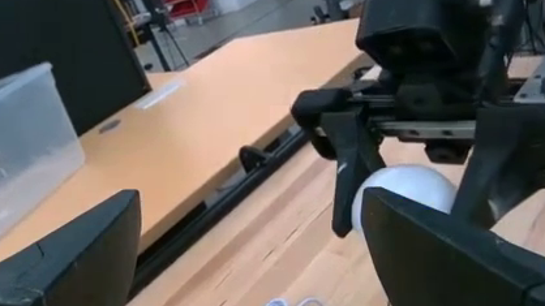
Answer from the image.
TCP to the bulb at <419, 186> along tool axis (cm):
10
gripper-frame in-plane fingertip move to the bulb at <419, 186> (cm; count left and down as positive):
(-10, 5)
